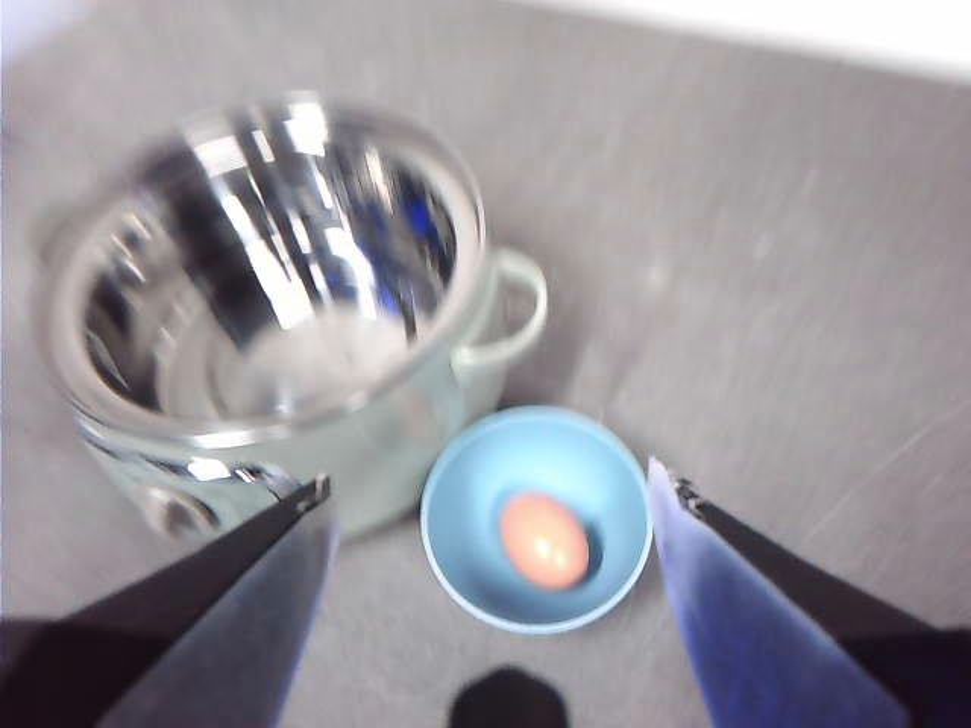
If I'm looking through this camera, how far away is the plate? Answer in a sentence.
The distance between the lens and the plate is 0.379 metres.
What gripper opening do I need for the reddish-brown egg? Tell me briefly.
The reddish-brown egg is roughly 0.057 metres across.
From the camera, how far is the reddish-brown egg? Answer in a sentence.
The photo places the reddish-brown egg at a depth of 0.363 metres.
